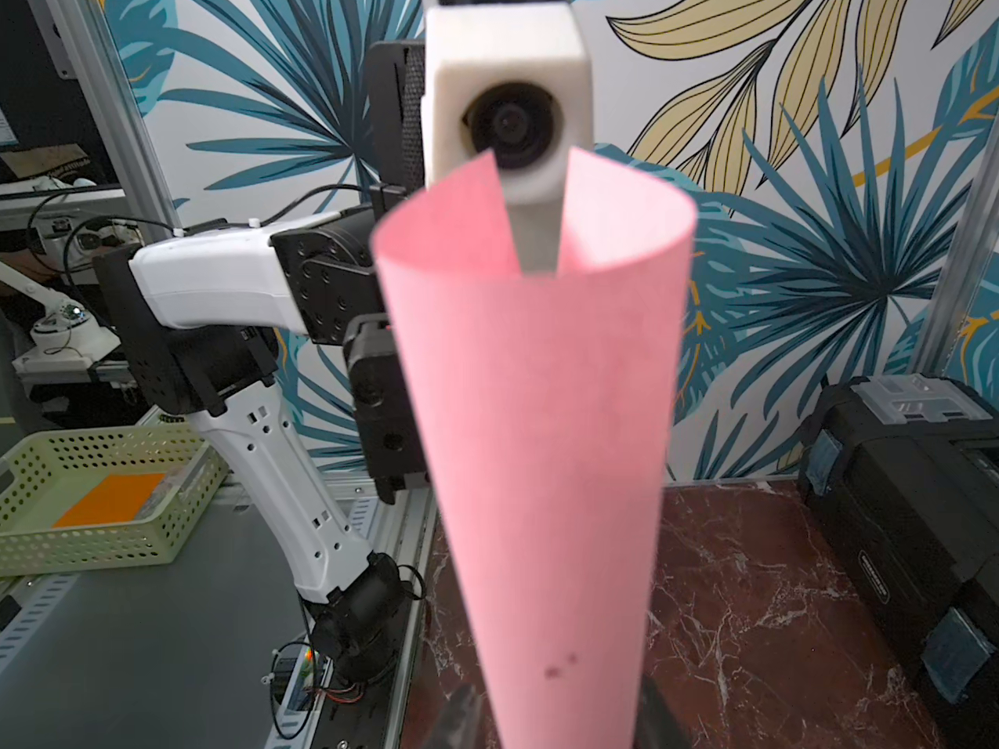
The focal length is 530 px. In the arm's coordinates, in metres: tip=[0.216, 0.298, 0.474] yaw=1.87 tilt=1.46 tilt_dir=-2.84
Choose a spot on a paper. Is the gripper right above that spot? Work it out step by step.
Paper: pixel (541, 362)
Going straight down, the gripper lands: below the image
Gap right in the image ≈ -0.001 m
Gap up in the image ≈ -0.017 m, ignoring height (the point only appears above the landing spot because of the viewpoint)
Image right, in the arm's axes = (cos(yaw), sin(yaw)) = (cos(1.87), sin(1.87)) = (-0.295, 0.956)
Image up, in the arm's axes = (-sin(yaw), cos(yaw)) = (-0.956, -0.295)
Move = gap right × image right + gap up × image up = -0.001 × (-0.295, 0.956) + (-0.017) × (-0.956, -0.295) = (0.017, 0.004) m
New position = tip + move = (0.216, 0.298) + (0.017, 0.004) = (0.233, 0.302) m
Length of the move = √(0.017² + 0.004²) = 0.017 m
Lined up (within 0.02 m)? 0.017 < 0.02, so yes
